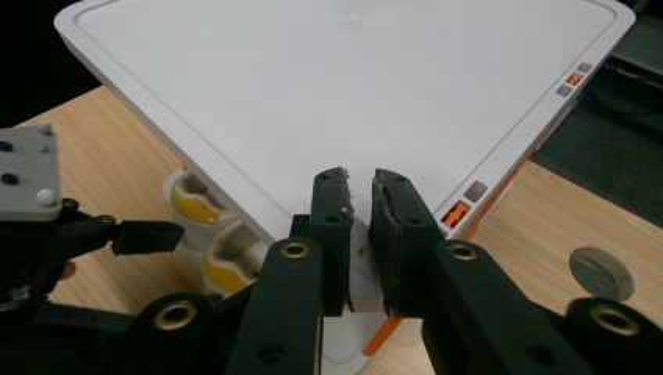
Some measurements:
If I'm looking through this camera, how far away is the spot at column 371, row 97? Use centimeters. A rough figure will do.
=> 15 centimeters
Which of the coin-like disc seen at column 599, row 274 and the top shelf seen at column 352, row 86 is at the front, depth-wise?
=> the top shelf
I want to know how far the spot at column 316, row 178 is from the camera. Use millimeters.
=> 93 millimeters
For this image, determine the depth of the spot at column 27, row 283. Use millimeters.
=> 144 millimeters
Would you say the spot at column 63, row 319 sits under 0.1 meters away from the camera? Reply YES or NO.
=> NO
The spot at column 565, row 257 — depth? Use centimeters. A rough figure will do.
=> 29 centimeters
